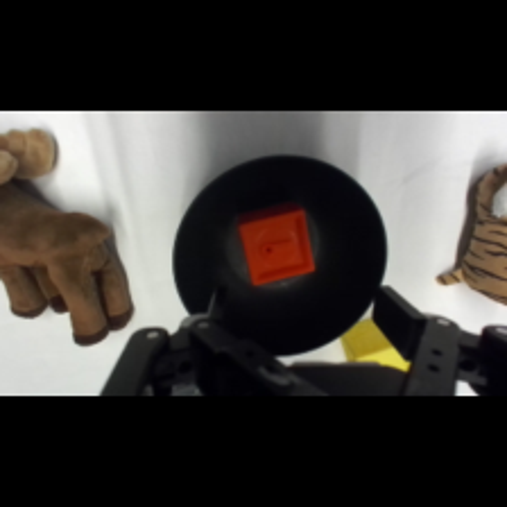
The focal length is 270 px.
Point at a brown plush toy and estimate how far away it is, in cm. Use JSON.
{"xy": [57, 254], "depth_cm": 22.5}
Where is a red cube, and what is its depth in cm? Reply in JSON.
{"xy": [275, 245], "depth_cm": 22.9}
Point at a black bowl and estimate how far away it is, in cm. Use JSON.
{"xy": [200, 243], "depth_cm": 24.9}
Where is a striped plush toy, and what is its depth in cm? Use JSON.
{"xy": [480, 231], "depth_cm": 26.2}
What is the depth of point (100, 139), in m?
0.245
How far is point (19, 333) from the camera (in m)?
0.307
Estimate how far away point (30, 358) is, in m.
0.318
